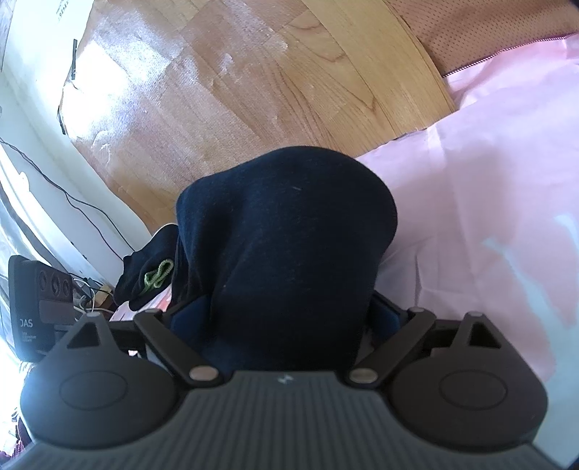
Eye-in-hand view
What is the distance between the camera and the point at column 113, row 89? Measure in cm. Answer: About 39.5 centimetres.
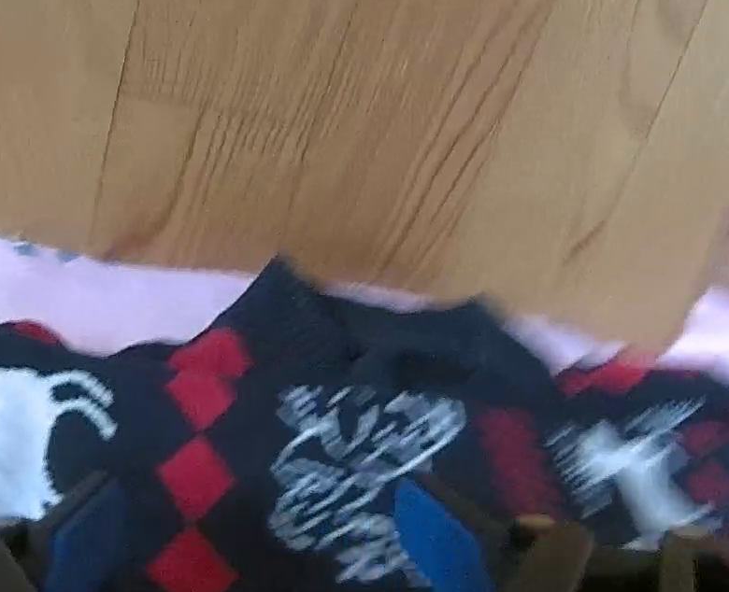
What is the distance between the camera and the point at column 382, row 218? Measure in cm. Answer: About 33.8 centimetres.
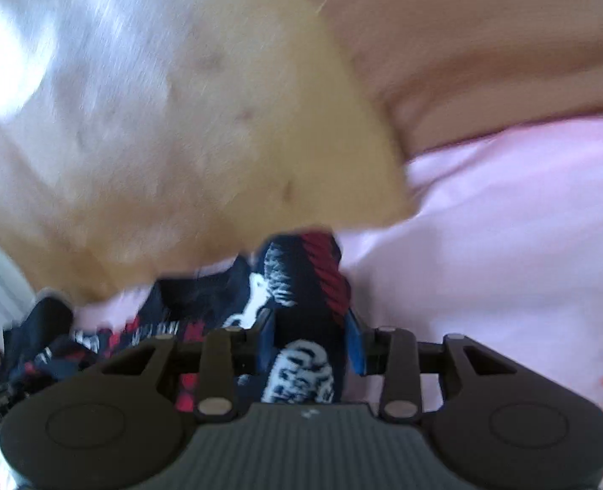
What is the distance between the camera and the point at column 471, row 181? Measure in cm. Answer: About 22.6 centimetres.
